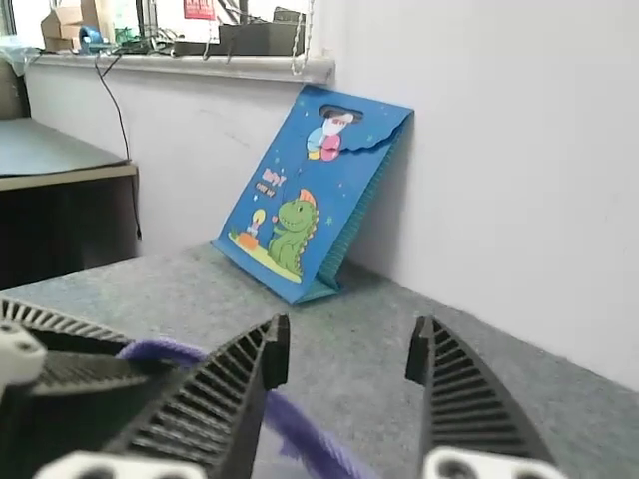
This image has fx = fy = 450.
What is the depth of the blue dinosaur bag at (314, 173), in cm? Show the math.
Physical size ~ 26.7 cm
Edge pixels: (267, 285), (348, 94)
Apparent size = sqrt((348 - 267)**2 + (285 - 94)**2) = 207 px
Distance from the camera = focal length * physical size / apparent size = 450 * 26.7 / 207 = 58.0 cm
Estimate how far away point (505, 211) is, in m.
0.471
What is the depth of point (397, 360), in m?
0.437
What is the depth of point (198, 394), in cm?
9.4
